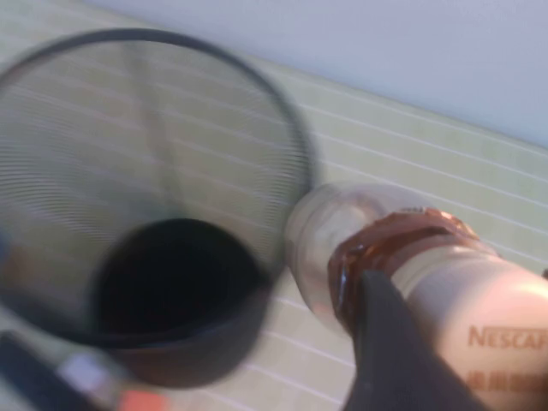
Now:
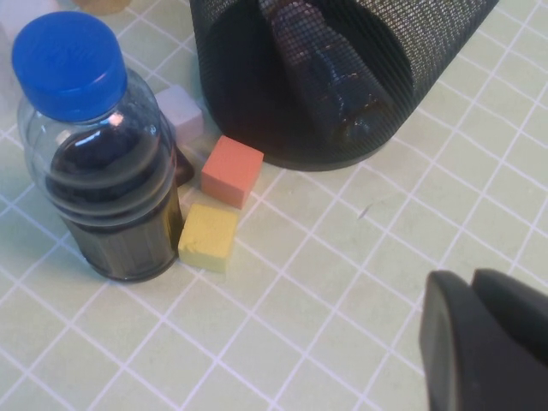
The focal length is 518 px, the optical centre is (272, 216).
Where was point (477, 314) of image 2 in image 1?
on the gripper
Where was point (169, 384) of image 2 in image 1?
out of view
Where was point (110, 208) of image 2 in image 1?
out of view
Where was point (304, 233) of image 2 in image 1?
out of view
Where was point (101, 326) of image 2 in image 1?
out of view
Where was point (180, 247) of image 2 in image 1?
out of view
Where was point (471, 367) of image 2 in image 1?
on the gripper
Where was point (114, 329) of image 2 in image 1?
out of view
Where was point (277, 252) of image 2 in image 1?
out of view
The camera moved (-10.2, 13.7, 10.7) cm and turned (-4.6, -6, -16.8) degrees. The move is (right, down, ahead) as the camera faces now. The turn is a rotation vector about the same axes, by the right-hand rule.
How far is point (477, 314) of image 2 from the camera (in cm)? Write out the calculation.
Match in image 1: it moves with the camera, so can't triangulate
Estimated depth ~ 9.5 cm
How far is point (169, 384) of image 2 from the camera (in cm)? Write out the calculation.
Match in image 1: out of view, so can't triangulate
Estimated depth ~ 36.4 cm
